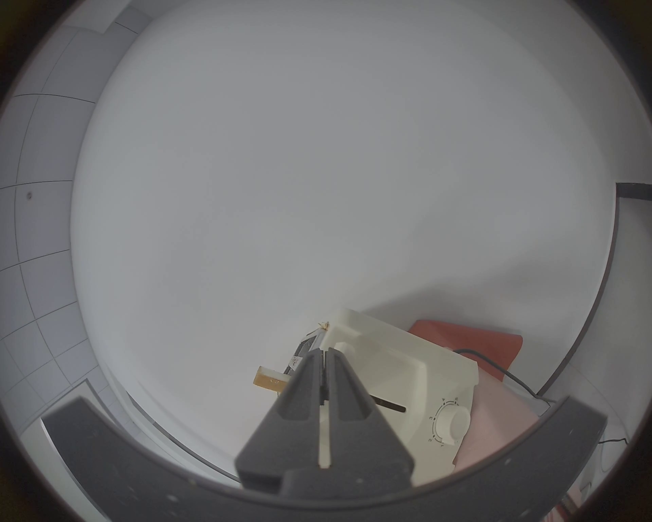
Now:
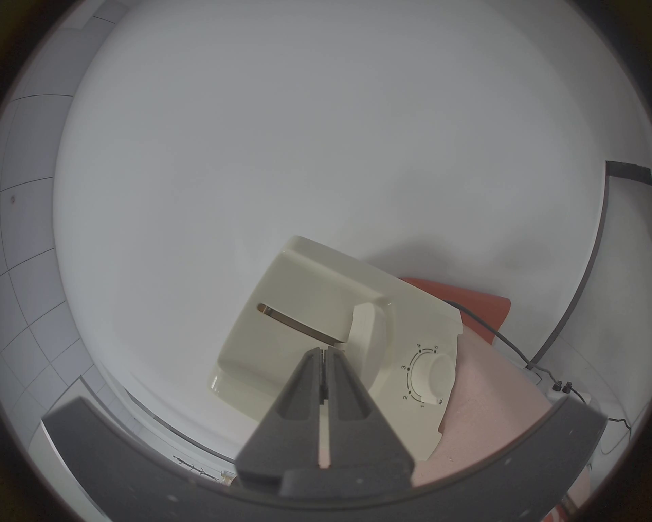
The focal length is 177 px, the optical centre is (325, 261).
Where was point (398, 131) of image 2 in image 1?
[428, 183]
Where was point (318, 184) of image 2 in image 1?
[350, 233]
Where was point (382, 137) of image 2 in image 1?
[412, 190]
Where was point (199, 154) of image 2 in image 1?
[231, 191]
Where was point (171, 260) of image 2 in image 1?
[197, 289]
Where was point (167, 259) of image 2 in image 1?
[193, 287]
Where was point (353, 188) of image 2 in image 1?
[384, 238]
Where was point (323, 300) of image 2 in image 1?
[374, 371]
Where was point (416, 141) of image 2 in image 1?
[444, 193]
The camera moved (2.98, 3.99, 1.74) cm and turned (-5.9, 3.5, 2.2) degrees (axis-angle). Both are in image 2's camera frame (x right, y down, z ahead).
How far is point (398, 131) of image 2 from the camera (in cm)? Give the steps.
Same point in image 1: (428, 183)
Lens distortion: too large to triangulate
Estimated depth ≈ 20.3 cm
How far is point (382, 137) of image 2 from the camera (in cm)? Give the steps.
Same point in image 1: (412, 190)
Lens distortion: too large to triangulate
Estimated depth ≈ 20.9 cm
